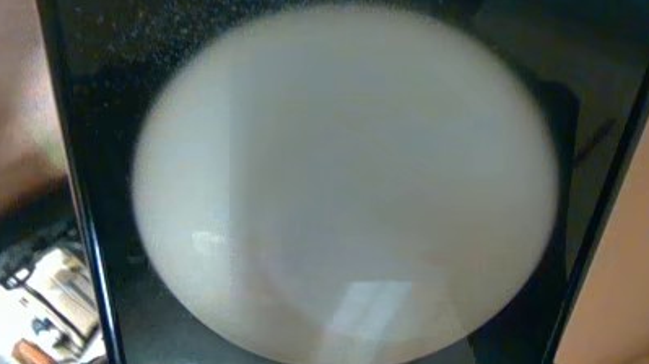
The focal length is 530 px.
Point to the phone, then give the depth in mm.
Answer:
[334, 203], 70 mm

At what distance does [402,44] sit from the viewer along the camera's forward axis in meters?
0.063

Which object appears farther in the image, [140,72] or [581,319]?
[581,319]

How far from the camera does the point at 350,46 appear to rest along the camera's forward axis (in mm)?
63

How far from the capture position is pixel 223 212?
71 mm

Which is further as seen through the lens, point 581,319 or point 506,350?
point 581,319

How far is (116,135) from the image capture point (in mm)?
68

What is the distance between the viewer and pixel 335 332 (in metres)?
0.079

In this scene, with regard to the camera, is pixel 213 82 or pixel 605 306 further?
pixel 605 306

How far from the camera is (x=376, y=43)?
2.47 inches

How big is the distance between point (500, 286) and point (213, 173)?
1.71 inches

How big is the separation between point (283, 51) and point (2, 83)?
314 millimetres

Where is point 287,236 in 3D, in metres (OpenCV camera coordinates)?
(-0.005, 0.007, 0.072)

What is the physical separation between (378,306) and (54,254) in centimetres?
48.1

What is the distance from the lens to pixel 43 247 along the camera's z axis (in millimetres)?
464

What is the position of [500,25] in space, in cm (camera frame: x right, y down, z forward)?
(2.0, -1.8, 6.2)

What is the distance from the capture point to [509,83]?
6.4 centimetres

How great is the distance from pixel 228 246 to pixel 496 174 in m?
0.037
